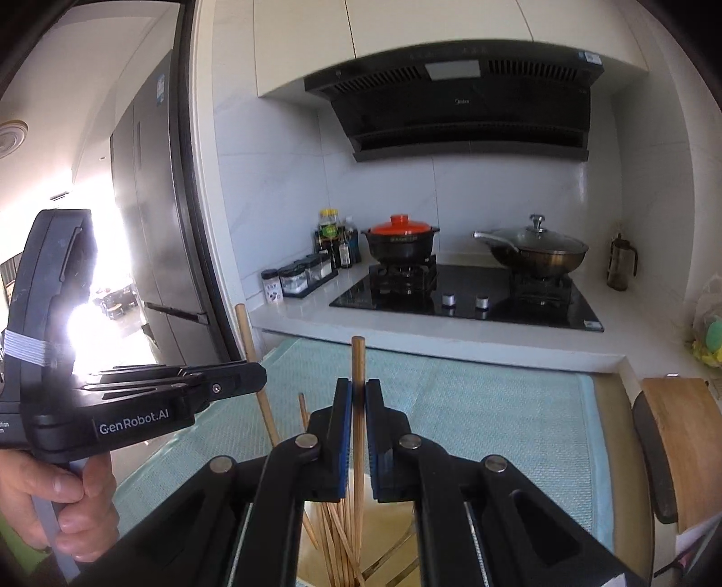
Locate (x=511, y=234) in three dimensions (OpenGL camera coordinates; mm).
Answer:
(419, 211, -646)

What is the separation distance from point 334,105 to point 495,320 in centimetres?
86.4

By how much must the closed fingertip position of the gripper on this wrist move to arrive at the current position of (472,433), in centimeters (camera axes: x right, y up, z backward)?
(19.1, -16.3, -27.2)

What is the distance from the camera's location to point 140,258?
1.045 metres

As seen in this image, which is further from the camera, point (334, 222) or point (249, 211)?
point (334, 222)

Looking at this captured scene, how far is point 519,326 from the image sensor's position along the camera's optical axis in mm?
562

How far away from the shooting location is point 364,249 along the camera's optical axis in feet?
3.949

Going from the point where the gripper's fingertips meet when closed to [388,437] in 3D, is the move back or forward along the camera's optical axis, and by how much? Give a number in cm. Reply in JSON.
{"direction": "back", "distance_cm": 4.4}

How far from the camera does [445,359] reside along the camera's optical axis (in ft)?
1.920

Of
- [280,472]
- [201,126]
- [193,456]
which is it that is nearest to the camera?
[280,472]

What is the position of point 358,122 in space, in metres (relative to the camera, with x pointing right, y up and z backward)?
(0.006, 0.674, -0.815)

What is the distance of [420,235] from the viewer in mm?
777

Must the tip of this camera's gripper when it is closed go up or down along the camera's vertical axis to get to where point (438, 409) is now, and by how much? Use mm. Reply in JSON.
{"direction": "down", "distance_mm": 138}

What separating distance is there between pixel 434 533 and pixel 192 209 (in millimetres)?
863

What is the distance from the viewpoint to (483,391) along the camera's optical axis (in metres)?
0.479

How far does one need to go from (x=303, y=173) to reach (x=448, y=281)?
700 millimetres

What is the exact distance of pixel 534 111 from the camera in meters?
0.553

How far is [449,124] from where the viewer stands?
72.2 centimetres

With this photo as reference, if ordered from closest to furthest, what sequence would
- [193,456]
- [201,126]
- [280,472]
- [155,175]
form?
1. [280,472]
2. [193,456]
3. [201,126]
4. [155,175]

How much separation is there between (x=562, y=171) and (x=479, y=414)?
915mm

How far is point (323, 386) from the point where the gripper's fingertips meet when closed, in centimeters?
46.3

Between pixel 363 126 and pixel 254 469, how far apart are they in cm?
103.8

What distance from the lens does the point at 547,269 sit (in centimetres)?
57.7

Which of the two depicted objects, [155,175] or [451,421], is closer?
[451,421]

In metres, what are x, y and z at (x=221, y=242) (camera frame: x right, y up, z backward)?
(-0.388, 0.202, -0.713)

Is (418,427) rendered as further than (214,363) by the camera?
No

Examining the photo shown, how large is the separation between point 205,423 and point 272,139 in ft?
2.984
